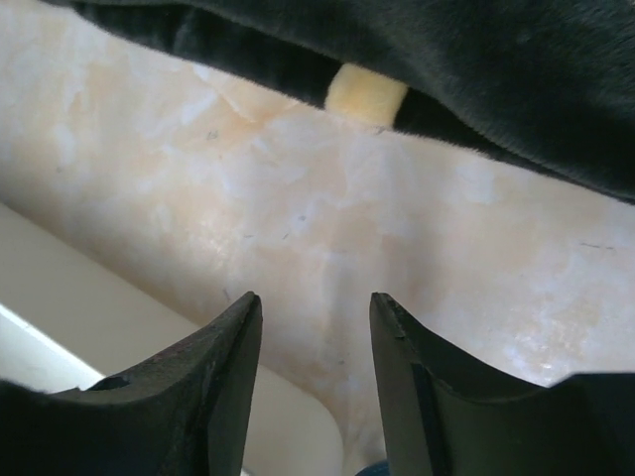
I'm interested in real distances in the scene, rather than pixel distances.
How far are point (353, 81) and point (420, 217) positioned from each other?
67mm

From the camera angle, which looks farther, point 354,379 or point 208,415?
point 354,379

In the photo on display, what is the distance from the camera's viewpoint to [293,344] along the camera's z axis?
21.0cm

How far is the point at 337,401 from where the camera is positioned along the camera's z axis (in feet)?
0.666

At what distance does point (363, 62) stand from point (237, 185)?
8.8 cm

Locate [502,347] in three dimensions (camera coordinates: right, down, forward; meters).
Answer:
(0.080, 0.048, 0.183)

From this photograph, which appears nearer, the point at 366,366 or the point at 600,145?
the point at 600,145

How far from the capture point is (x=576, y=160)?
150 mm

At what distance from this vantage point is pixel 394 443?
0.102 m

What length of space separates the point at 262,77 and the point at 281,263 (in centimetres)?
9.1

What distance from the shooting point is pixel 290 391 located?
200 millimetres

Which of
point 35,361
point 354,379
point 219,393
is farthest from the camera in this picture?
point 35,361

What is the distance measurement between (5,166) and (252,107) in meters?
0.166

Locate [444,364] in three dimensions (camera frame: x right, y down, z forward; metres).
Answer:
(0.025, 0.025, 0.083)

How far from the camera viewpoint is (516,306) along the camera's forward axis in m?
0.182

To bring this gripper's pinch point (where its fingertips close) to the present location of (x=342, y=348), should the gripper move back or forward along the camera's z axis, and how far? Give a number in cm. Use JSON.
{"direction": "forward", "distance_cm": 5.4}

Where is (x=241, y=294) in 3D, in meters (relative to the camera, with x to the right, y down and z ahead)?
(-0.038, 0.028, 0.218)

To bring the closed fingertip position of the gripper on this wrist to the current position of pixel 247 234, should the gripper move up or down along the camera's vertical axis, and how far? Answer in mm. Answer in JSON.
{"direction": "up", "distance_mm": 23}

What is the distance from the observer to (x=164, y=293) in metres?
0.231

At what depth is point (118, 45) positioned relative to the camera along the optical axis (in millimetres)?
243

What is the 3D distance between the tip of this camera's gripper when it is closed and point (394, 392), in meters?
0.054

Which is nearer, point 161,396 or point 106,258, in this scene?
point 161,396

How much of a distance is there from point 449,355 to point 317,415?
12.6 cm

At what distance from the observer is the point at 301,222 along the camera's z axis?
8.27 inches

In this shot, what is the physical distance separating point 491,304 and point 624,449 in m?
0.164

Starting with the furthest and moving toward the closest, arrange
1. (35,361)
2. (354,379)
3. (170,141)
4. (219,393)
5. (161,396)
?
(35,361) > (170,141) > (354,379) > (219,393) > (161,396)

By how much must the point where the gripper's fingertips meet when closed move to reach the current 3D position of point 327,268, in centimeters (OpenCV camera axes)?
(0.5, -0.7, 5.7)
